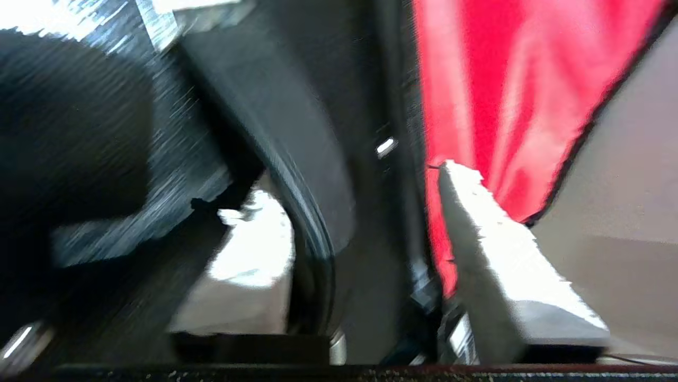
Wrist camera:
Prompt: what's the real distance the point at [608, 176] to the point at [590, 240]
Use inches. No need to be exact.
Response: 4 in

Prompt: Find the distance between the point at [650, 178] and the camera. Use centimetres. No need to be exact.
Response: 28 cm

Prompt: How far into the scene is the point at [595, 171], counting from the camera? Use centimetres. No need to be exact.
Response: 31 cm

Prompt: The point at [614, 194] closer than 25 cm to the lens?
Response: no

